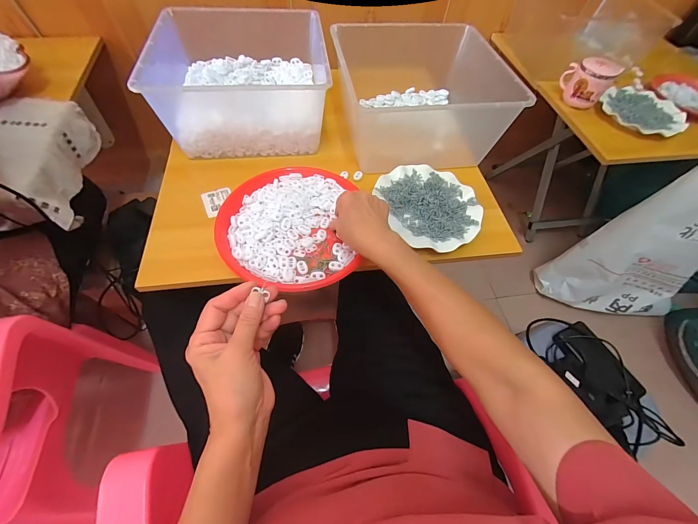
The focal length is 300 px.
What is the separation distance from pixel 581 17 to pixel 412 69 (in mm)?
593

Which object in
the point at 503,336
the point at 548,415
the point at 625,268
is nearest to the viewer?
the point at 548,415

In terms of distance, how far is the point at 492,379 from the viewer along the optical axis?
0.294m

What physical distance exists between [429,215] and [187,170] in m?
0.444

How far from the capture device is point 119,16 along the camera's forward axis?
2.361 feet

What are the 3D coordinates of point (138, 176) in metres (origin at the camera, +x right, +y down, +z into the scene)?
(-0.731, -0.298, 1.039)

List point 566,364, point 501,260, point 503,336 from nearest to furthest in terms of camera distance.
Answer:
point 503,336 < point 566,364 < point 501,260

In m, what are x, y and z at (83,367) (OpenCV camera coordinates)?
(-0.704, 0.278, 0.794)

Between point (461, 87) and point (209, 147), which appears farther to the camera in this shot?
point (461, 87)

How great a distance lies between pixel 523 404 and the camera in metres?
0.264

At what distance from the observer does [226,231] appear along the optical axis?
1.498 ft

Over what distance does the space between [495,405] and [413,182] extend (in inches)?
14.74

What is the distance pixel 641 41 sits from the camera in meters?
0.788

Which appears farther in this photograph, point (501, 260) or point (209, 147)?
point (501, 260)

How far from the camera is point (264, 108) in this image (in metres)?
0.546

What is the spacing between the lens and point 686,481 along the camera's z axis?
86.9cm

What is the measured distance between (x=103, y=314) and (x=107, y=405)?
0.931ft

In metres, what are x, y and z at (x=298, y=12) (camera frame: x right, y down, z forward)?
(-0.100, -0.493, 0.590)

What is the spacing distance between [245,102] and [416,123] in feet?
1.095

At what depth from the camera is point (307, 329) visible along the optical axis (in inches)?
34.63

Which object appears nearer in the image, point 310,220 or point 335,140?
point 310,220

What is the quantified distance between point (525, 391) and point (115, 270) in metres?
0.834

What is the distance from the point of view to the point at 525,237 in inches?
42.19
